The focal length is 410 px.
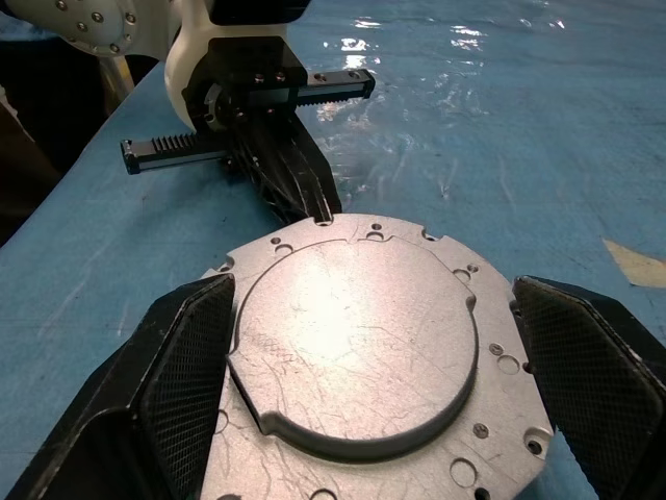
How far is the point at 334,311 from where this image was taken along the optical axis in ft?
0.30

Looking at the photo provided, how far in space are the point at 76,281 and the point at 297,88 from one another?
12.4 centimetres

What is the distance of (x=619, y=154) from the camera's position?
0.26 m

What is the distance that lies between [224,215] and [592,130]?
0.25 meters

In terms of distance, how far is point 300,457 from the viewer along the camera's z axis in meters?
0.07

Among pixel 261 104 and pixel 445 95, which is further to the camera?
pixel 445 95

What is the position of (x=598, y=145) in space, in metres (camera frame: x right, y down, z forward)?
(0.173, -0.069, 0.262)

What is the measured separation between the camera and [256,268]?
0.10 metres

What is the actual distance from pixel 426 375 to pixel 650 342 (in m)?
0.04

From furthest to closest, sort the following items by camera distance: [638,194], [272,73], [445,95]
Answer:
[445,95] > [638,194] > [272,73]

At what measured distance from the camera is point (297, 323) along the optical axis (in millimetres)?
88

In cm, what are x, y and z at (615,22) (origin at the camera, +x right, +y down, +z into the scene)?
(31.8, -25.8, 45.3)

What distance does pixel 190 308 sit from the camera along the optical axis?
0.08 meters

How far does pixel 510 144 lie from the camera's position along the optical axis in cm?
25.9

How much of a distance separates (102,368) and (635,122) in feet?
1.16

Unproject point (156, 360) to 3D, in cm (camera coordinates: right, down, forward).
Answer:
(-2.7, 1.7, 6.4)

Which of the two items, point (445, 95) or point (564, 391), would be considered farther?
point (445, 95)

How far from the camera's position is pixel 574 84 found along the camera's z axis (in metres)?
0.33

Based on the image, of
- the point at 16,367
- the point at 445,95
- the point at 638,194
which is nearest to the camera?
the point at 16,367

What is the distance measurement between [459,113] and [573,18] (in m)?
0.30

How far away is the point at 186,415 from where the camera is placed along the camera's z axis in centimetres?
6.8

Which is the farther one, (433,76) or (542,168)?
(433,76)
